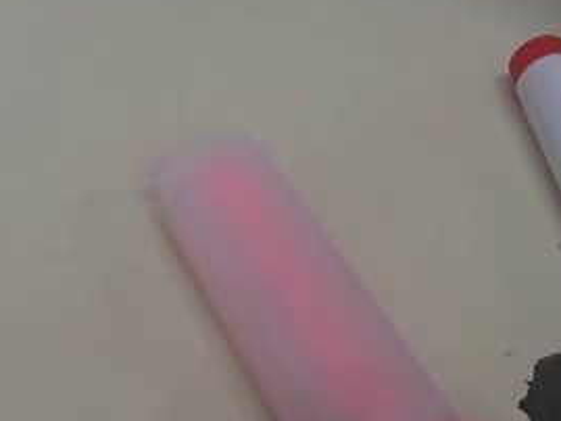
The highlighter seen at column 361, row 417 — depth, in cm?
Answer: I'd estimate 13.5 centimeters.
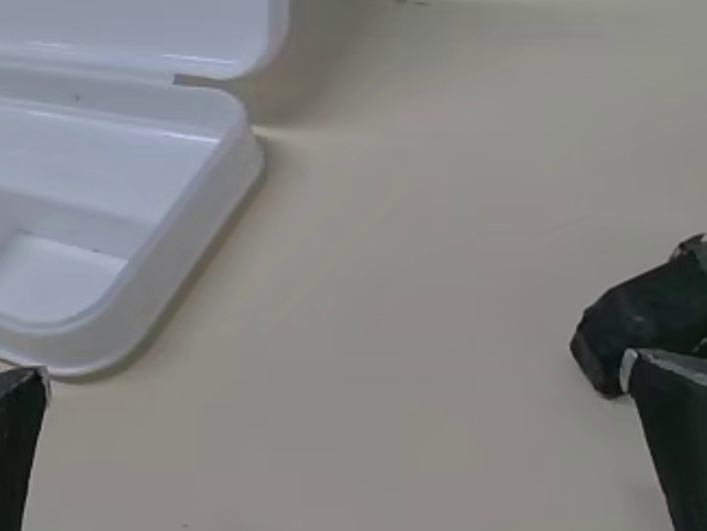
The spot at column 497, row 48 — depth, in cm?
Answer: I'd estimate 25.4 centimeters.
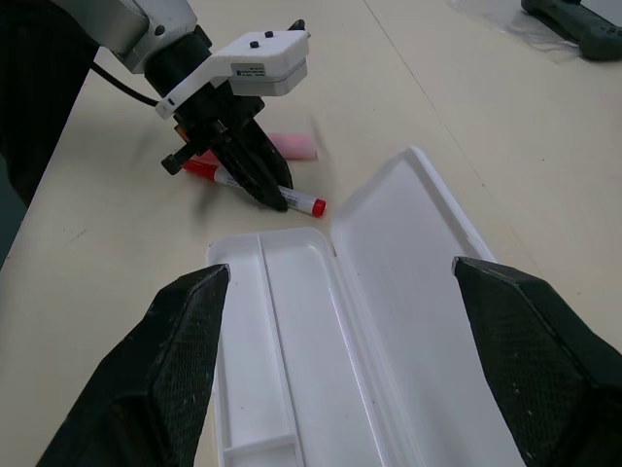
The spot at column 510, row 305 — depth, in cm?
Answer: I'd estimate 7.6 centimeters.
